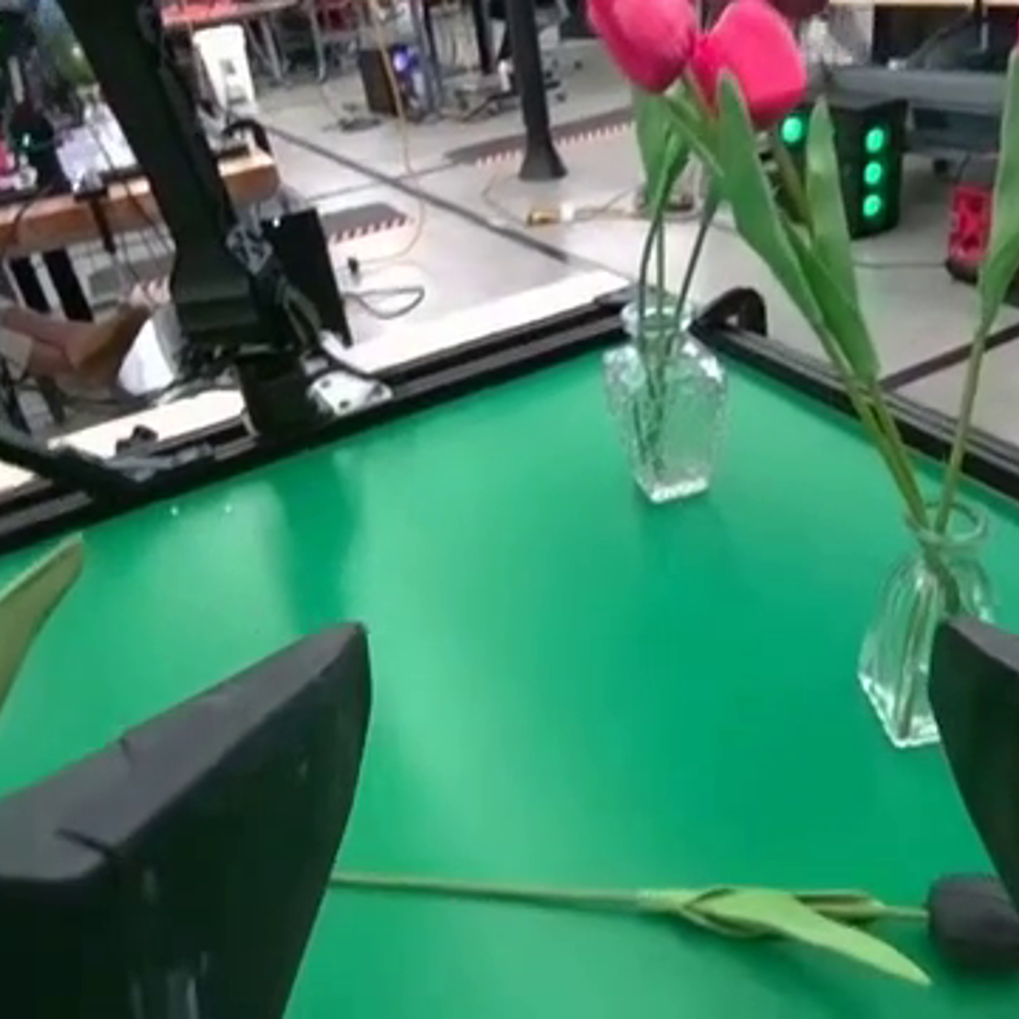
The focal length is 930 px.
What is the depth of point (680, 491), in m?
0.652
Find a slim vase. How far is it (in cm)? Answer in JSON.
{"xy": [935, 590], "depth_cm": 41.5}
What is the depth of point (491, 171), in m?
4.836
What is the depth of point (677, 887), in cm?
39.7
